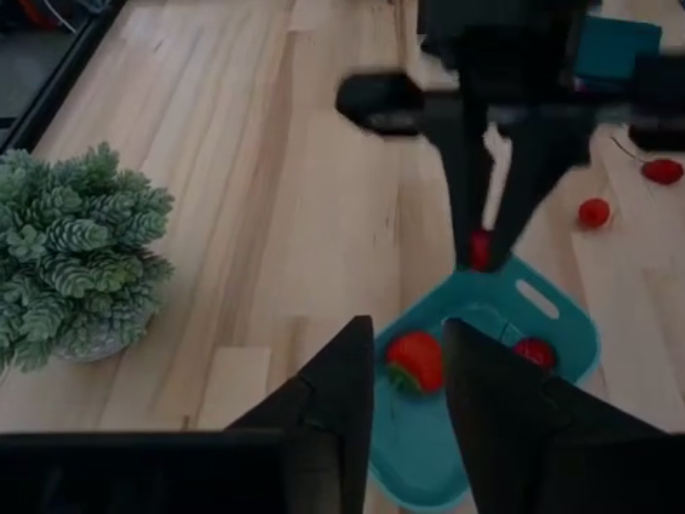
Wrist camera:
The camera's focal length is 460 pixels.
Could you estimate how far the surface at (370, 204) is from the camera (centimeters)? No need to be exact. 41 centimeters.
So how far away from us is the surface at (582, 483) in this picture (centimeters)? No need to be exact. 5 centimeters.
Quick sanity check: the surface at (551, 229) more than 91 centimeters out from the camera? No.
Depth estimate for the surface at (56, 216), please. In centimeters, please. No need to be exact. 26 centimeters.
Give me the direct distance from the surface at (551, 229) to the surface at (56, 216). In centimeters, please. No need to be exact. 35 centimeters.
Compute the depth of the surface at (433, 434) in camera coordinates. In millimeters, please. 286 millimeters.
